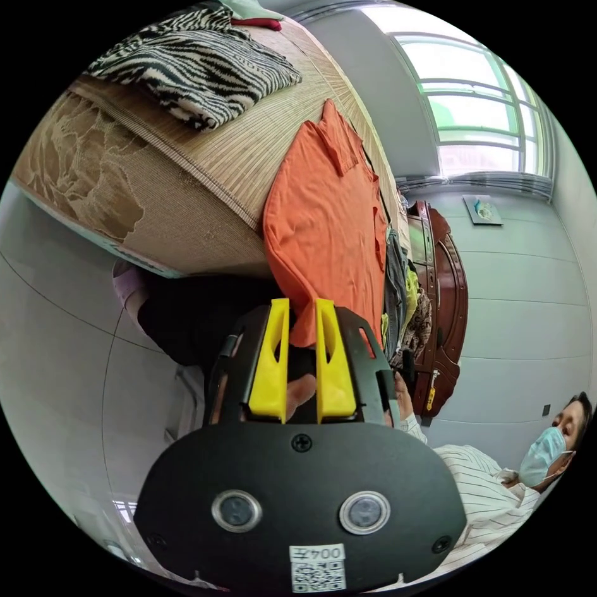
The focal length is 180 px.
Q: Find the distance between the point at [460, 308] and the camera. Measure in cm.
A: 123 cm from the camera.
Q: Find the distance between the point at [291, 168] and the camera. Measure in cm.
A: I'd estimate 23 cm.
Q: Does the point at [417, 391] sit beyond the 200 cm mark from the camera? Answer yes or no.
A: no
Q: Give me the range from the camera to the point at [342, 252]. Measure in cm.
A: Depth: 37 cm.
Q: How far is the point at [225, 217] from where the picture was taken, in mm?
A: Maybe 167 mm.
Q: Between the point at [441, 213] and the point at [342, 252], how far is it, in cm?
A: Close to 247 cm.
